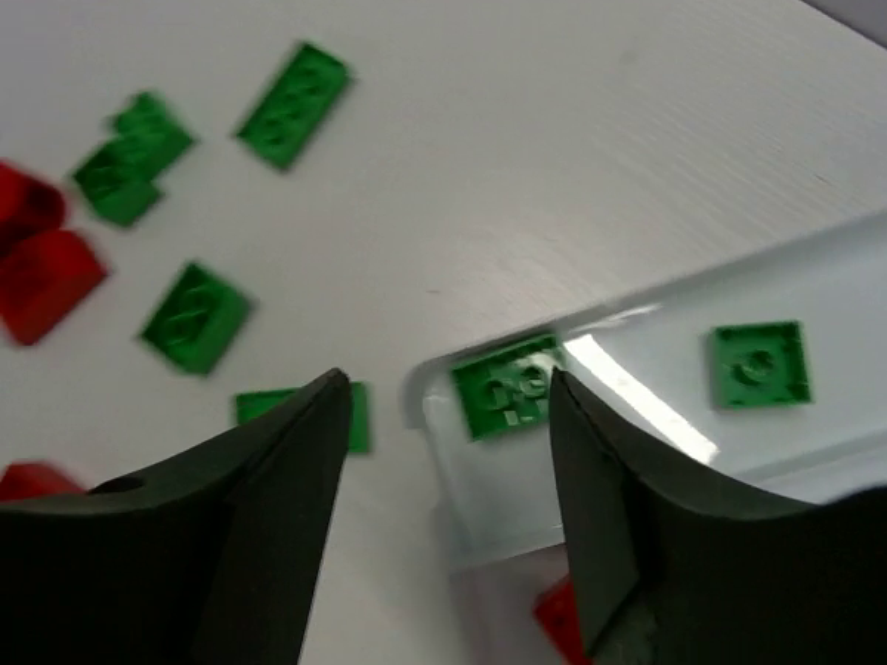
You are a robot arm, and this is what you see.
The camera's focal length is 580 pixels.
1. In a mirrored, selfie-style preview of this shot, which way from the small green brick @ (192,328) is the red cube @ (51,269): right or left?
right
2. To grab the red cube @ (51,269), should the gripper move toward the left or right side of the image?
left
